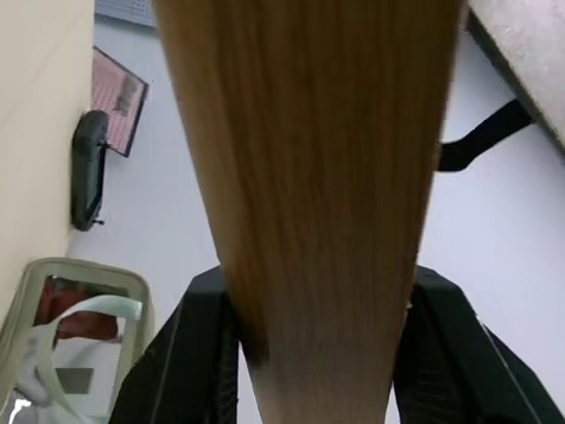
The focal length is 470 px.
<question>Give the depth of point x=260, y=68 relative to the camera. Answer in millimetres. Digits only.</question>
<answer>49</answer>
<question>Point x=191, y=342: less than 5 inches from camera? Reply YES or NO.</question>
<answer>YES.</answer>
